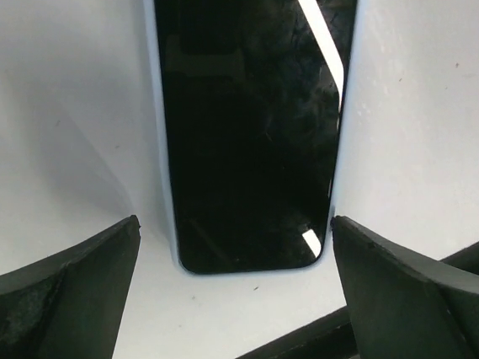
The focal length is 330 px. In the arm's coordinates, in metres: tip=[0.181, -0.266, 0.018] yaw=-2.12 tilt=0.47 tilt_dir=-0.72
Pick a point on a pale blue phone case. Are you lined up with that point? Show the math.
Pale blue phone case: at (162, 149)
Going straight down, the gripper lands at: (234, 220)
Gap right in the picture ≈ -0.030 m
Gap up in the picture ≈ 0.033 m
Picture right, in the arm's axes = (cos(yaw), sin(yaw)) = (cos(-2.12), sin(-2.12)) = (-0.522, -0.853)
Picture up, in the arm's axes = (-sin(yaw), cos(yaw)) = (0.853, -0.522)
Move = gap right × picture right + gap up × picture up = -0.030 × (-0.522, -0.853) + 0.033 × (0.853, -0.522) = (0.044, 0.008) m
Goal = tip + move = (0.181, -0.266) + (0.044, 0.008) = (0.225, -0.258) m
Length of the move = √(0.044² + 0.008²) = 0.045 m
Lined up (within 0.02 m)? 0.045 ≥ 0.02, so no
